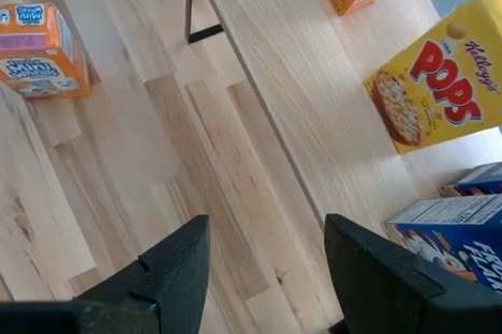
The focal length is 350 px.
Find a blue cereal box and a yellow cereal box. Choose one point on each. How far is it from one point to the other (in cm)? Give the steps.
Blue cereal box: pixel (498, 238), depth: about 18.3 cm
Yellow cereal box: pixel (484, 73), depth: about 20.2 cm
Gap in the image plane: about 9.3 cm
Depth gap = 20.2 - 18.3 = 1.9 cm
Distance = sqrt(gap in the image plane^2 + depth gap^2) = sqrt(9.3^2 + 1.9^2) = 9.5 cm
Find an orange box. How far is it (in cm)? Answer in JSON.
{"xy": [29, 54], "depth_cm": 29.6}
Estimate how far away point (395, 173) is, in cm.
29.7
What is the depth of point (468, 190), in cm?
27.2
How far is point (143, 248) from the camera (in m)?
0.39
